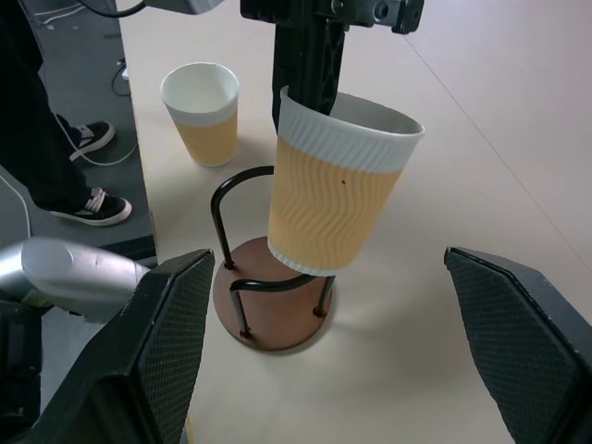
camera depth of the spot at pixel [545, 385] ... 6 centimetres
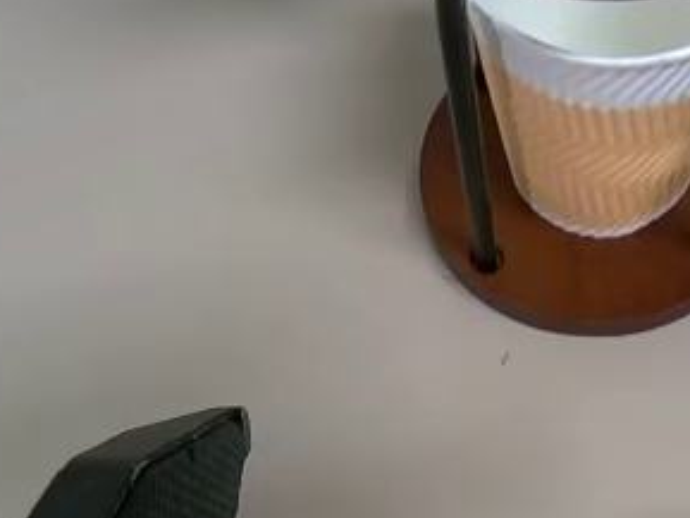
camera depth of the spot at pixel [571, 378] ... 26 centimetres
